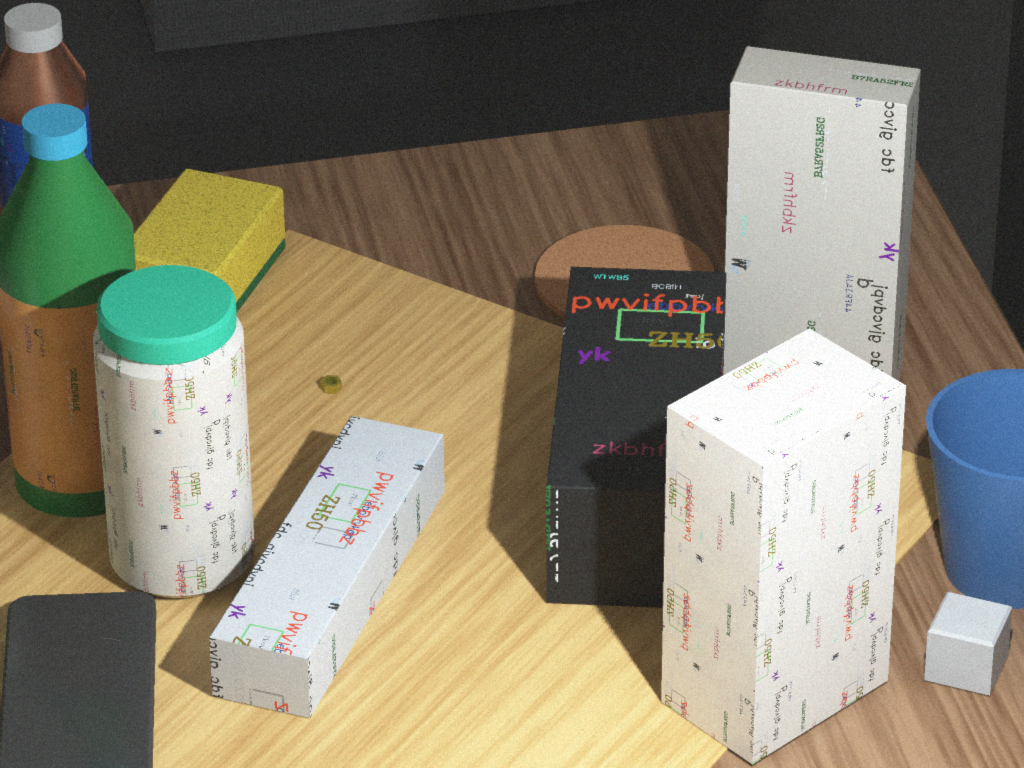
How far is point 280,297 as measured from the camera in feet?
7.28

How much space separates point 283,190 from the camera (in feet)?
7.57

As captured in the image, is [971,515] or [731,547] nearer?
[731,547]

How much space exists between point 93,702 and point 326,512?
153 millimetres

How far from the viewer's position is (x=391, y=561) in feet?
6.60

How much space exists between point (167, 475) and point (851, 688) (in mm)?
335

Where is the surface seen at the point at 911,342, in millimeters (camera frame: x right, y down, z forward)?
(209, -22, 2185)

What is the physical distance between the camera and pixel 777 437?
1825 mm

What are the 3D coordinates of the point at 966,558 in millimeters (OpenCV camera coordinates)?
(217, 83, 1993)

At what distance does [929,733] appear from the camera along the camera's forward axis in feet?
6.33

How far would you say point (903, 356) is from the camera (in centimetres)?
217.5

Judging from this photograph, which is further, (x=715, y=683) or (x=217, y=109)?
(x=217, y=109)

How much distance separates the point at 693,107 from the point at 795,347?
1.73 metres

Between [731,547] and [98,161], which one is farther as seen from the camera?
[98,161]

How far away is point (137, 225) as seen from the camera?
2.28m

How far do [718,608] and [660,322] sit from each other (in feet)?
0.78

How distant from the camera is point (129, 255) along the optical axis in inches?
78.78
